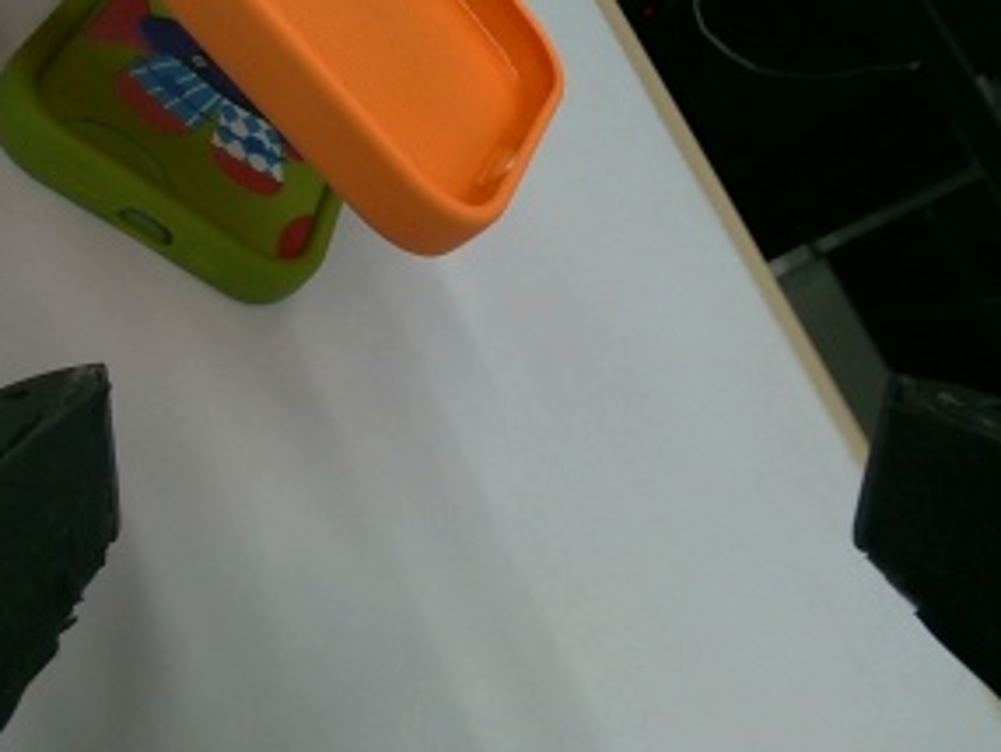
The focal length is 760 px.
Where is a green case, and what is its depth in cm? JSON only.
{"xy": [183, 138], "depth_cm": 16.6}
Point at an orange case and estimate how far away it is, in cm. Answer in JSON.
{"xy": [344, 47], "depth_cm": 12.3}
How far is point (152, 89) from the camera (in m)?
0.166
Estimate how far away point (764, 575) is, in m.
0.275
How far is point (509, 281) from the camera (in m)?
0.245
